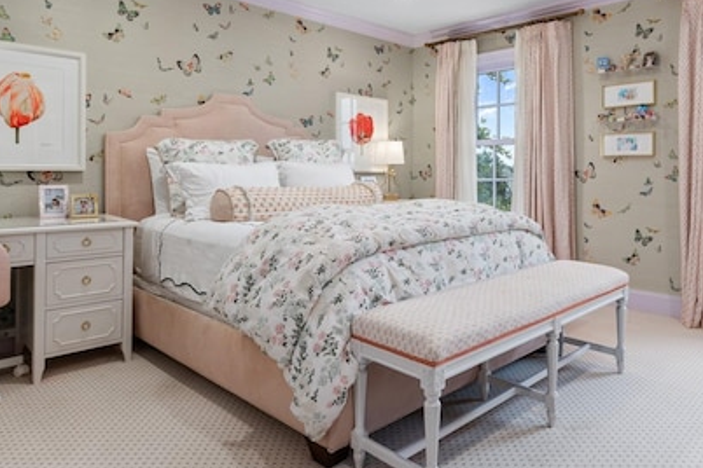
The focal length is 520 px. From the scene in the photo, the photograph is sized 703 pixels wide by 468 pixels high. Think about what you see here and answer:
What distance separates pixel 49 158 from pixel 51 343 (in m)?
1.11

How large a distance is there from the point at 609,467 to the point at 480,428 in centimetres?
51

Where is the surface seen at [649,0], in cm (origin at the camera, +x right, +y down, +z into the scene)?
(218, -170, 345)

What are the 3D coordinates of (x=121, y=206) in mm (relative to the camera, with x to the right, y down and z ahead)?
(-1430, -186, 3517)

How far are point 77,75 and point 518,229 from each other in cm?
274

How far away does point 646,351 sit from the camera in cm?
289

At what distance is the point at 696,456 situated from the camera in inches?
72.4

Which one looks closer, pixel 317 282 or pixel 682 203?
pixel 317 282

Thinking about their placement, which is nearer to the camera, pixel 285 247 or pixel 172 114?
pixel 285 247

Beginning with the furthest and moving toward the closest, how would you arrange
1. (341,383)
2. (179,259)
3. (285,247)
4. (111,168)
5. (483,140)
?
(483,140) → (111,168) → (179,259) → (285,247) → (341,383)

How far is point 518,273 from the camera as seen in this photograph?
7.92ft

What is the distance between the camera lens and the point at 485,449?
6.55ft

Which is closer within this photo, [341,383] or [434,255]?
[341,383]

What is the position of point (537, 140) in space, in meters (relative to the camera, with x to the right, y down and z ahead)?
(1.56, -0.78, 4.13)

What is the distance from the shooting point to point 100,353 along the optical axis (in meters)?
3.25

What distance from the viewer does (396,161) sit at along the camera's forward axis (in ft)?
15.2

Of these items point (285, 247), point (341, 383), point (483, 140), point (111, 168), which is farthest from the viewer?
point (483, 140)

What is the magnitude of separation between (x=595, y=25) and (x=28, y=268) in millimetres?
4099

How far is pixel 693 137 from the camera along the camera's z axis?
324 centimetres

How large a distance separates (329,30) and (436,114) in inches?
50.1

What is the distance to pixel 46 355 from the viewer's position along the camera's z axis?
2.84 m

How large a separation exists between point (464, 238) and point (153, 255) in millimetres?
1793

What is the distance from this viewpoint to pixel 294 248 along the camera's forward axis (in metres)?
2.08
